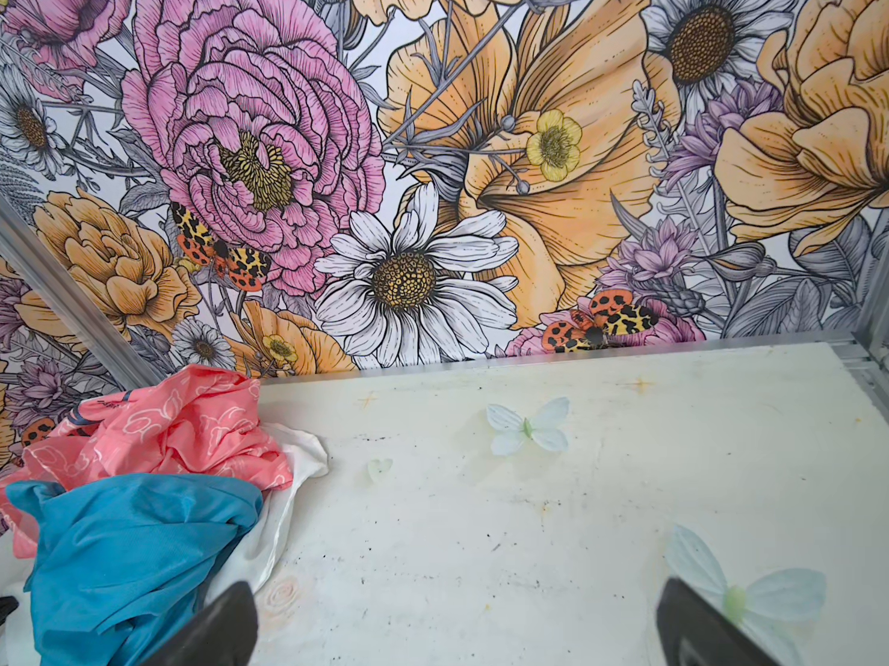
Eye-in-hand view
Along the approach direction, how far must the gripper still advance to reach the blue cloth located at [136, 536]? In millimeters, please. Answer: 208 mm.
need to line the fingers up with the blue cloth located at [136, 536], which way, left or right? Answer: Left.
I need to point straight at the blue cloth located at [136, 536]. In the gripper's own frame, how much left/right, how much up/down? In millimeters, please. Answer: Left: 289 mm, down: 204 mm.
